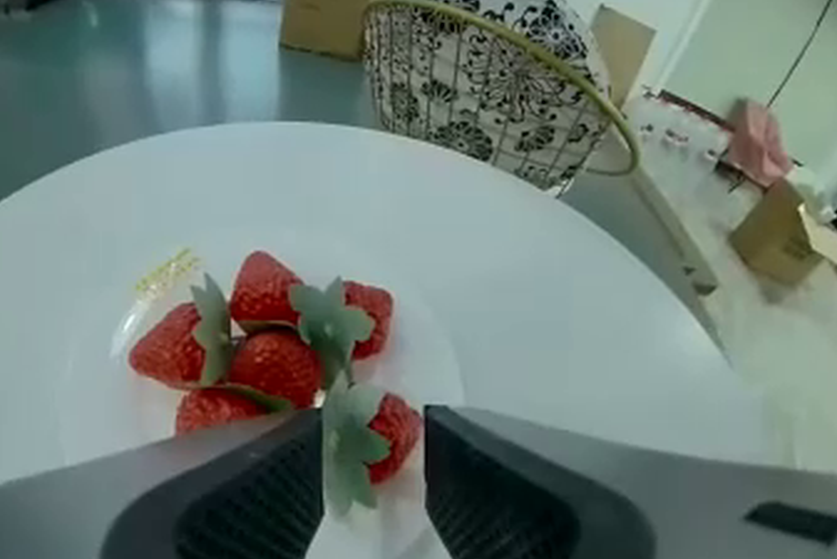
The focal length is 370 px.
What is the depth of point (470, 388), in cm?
15.6
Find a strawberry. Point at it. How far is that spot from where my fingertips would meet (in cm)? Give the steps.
Where the fingertips would meet: pixel (400, 398), depth ≈ 11.0 cm
Strawberry: pixel (274, 361), depth ≈ 11.6 cm
Forward = object depth - fingertip depth = 11.6 - 11.0 = 0.6 cm
Right of the fingertips ≈ -4.0 cm
Down from the fingertips ≈ -0.9 cm
Total distance = sqrt(forward^2 + right^2 + down^2) = sqrt(0.6^2 + (-4.0)^2 + (-0.9)^2) = 4.1 cm
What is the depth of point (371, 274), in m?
0.191
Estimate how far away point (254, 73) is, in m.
2.000
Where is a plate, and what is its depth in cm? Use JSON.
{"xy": [113, 411], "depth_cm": 11.1}
